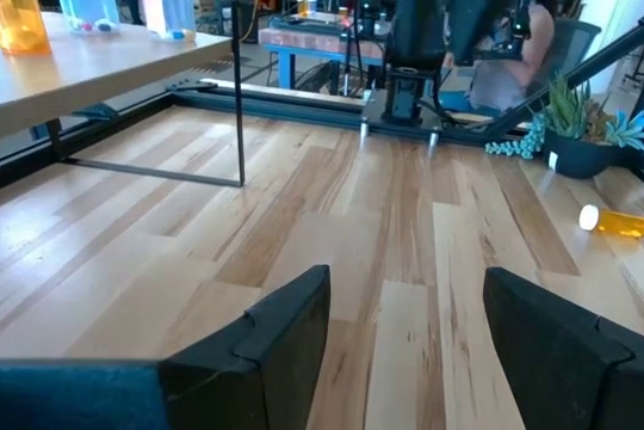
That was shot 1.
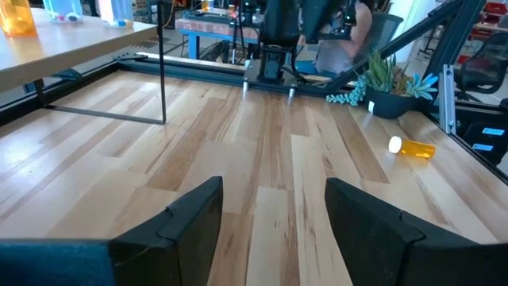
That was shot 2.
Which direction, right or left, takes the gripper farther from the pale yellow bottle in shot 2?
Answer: left
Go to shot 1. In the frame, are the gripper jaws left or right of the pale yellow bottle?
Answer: left
